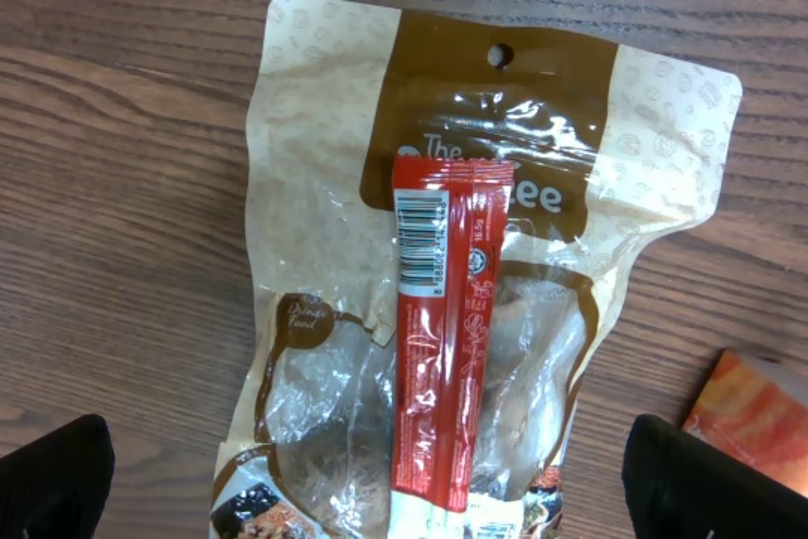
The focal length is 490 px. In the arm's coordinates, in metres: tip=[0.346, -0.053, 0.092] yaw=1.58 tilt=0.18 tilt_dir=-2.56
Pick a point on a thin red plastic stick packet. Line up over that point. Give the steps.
Thin red plastic stick packet: at (452, 193)
Spot straight below the gripper: (377, 308)
Offset right in the picture ≈ 0.020 m
Offset up in the picture ≈ 0.041 m
Picture right, in the arm's axes = (cos(yaw), sin(yaw)) = (cos(1.58), sin(1.58)) = (-0.009, 1.000)
Picture up, in the arm's axes = (-sin(yaw), cos(yaw)) = (-1.000, -0.009)
Move = offset right × picture right + offset up × picture up = 0.020 × (-0.009, 1.000) + 0.041 × (-1.000, -0.009) = (-0.041, 0.020) m
Goal = tip + move = (0.346, -0.053) + (-0.041, 0.020) = (0.305, -0.033) m
Length of the move = √((-0.041)² + 0.020²) = 0.046 m
Lined up already (within 0.02 m)? 0.046 ≥ 0.02, so no
